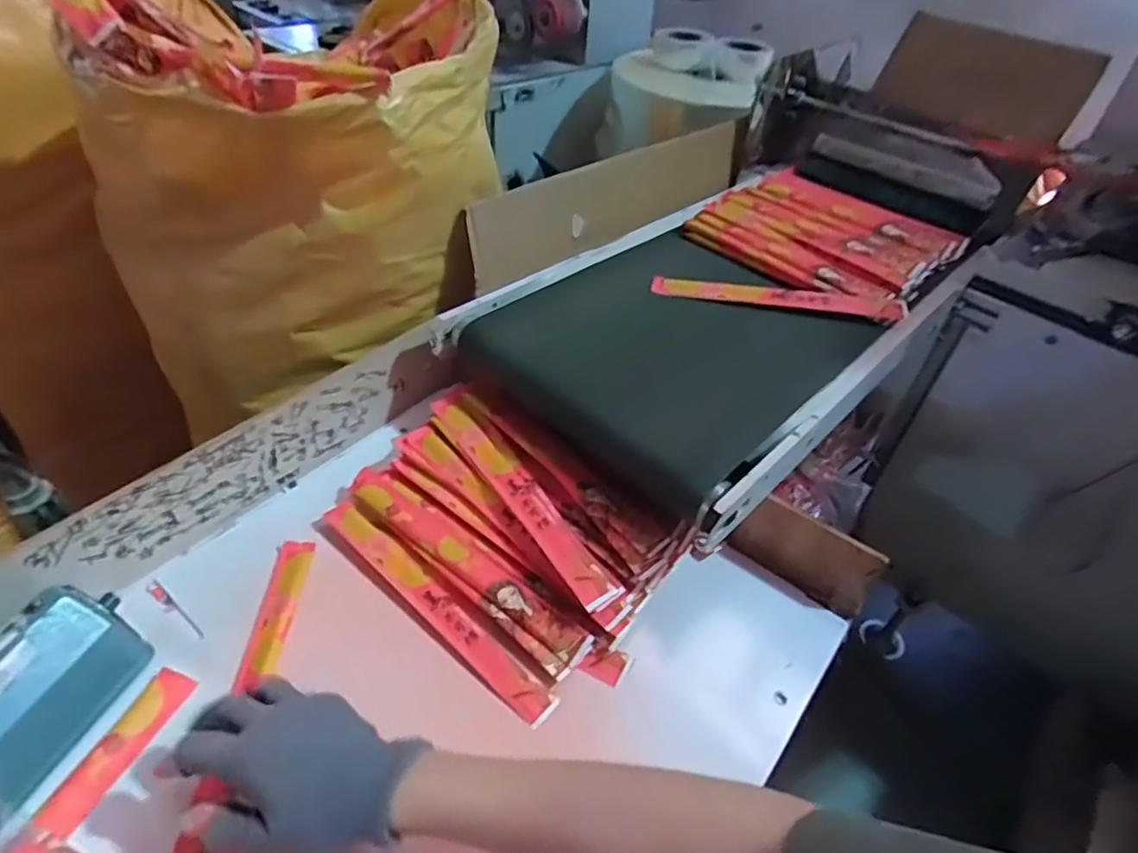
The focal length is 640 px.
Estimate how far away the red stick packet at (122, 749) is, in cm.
44.5
